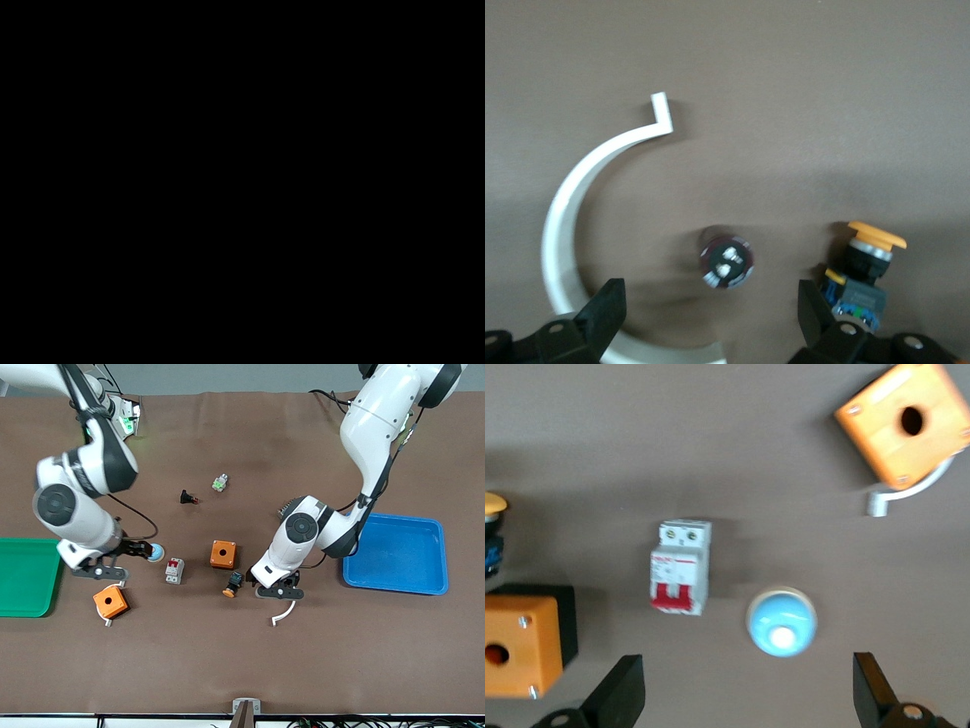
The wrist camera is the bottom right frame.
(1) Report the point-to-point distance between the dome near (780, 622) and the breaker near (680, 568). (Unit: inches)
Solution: 4.0in
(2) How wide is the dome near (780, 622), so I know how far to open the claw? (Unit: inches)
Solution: 2.5in
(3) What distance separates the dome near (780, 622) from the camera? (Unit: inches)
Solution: 13.0in
